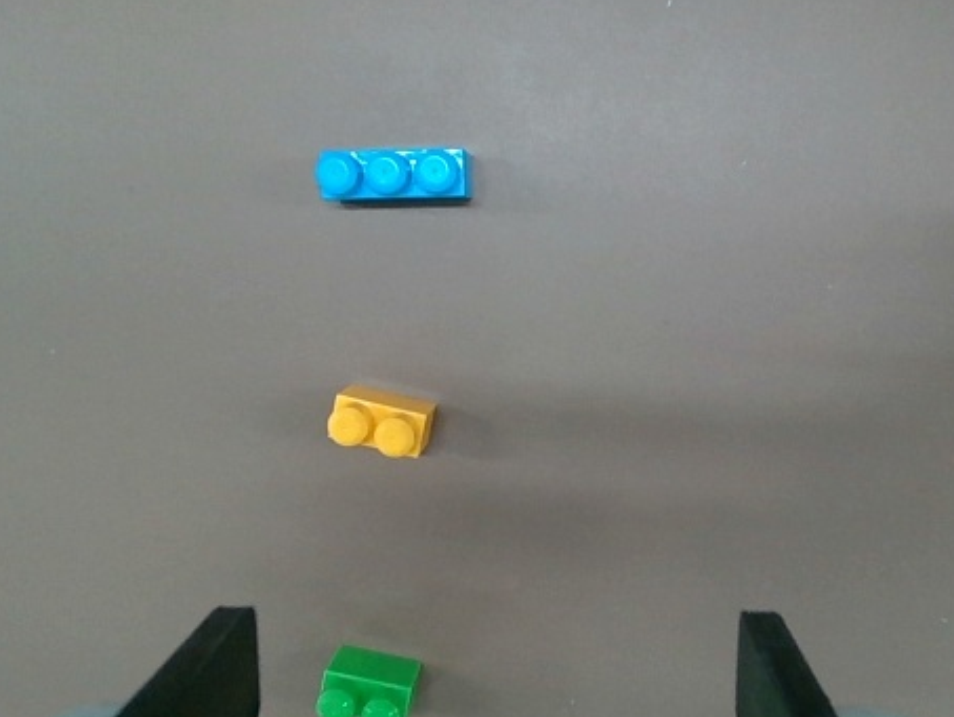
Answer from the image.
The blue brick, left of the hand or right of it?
left

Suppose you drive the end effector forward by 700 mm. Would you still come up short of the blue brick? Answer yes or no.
No

